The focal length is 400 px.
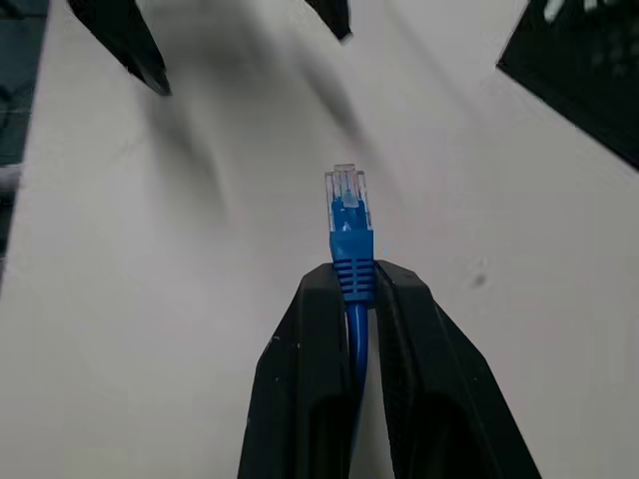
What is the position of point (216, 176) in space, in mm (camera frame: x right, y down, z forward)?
(-41, -27, 167)

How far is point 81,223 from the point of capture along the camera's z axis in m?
0.15

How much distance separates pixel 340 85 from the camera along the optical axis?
0.655 feet

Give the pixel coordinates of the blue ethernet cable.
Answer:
(345,230)

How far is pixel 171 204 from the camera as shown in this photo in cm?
15.9

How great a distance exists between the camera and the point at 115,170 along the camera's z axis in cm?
16.6

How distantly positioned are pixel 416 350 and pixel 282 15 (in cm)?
22.2

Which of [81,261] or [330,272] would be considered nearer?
[330,272]

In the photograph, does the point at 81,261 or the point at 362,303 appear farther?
the point at 81,261

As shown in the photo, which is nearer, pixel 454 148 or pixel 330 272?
pixel 330 272

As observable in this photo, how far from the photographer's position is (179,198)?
160 millimetres

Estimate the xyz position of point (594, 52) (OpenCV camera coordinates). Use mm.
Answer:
(126, -84, 176)

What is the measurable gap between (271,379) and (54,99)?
190mm

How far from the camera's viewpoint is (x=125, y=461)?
0.11m

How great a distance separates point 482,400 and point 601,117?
188 mm

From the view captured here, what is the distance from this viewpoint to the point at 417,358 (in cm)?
6.4

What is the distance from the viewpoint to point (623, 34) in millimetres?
164

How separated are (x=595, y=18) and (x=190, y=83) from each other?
18.6 centimetres
